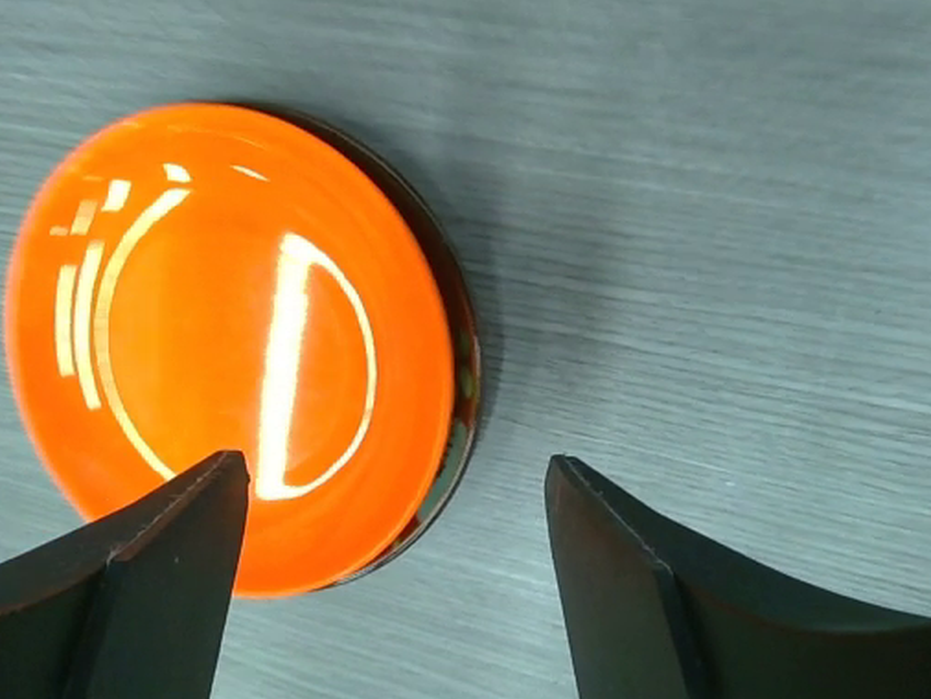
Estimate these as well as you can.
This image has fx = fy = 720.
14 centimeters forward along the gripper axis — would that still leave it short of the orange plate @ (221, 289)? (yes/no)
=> no
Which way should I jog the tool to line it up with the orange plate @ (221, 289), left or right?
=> Looks like left.
